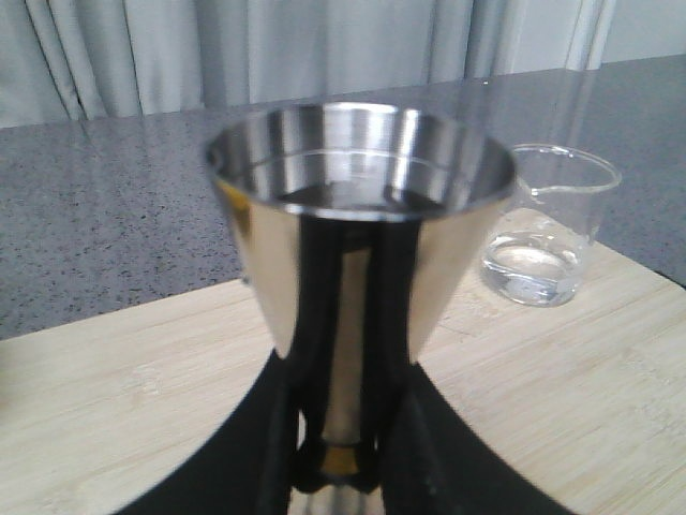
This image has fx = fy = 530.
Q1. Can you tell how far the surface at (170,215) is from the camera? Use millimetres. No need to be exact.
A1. 338 millimetres

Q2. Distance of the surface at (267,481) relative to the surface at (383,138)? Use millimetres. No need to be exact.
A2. 64 millimetres

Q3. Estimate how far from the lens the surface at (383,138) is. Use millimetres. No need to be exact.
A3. 103 millimetres

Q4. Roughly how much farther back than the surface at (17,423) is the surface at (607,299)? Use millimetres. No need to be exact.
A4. 80 millimetres

